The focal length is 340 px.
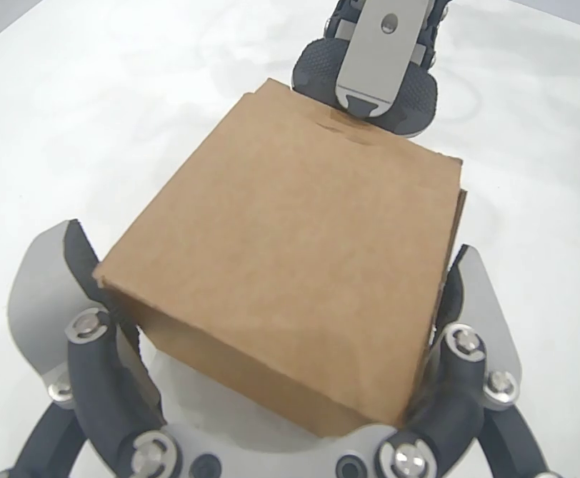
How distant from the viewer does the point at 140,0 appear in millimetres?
292

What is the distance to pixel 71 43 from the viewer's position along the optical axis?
9.85 inches

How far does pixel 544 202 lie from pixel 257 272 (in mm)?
233

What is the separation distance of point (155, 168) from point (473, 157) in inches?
8.53

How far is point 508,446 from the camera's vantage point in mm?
72

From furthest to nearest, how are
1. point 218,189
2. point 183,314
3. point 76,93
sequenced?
point 76,93 → point 218,189 → point 183,314

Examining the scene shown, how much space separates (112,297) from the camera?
0.09 meters

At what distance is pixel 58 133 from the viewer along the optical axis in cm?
20.3

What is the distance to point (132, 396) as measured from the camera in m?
0.07

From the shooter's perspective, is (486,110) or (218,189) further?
(486,110)

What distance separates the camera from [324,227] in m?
0.10

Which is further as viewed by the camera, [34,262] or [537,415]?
[537,415]

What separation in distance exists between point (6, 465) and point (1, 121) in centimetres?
19.6

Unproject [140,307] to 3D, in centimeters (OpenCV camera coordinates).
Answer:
(-3.7, 1.7, 8.4)

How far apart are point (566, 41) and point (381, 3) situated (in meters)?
0.40

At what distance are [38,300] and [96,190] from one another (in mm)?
130

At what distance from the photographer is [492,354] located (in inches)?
3.34

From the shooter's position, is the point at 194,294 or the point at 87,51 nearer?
the point at 194,294

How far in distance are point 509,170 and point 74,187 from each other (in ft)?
0.93

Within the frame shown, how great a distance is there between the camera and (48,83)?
0.738ft

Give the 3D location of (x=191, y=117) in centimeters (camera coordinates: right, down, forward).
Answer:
(-6.6, -8.2, 22.5)

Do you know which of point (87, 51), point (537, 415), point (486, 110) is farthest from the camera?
point (486, 110)

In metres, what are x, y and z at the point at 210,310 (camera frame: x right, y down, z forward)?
(-0.019, 0.017, 0.080)
